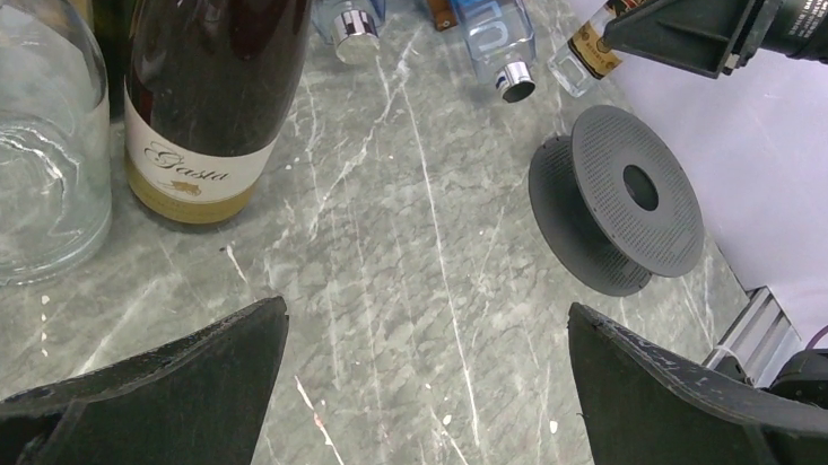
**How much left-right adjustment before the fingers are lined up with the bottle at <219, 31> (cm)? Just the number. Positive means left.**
8.1

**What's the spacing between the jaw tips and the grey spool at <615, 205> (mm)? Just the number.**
367

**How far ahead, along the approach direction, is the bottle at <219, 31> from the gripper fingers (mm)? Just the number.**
100

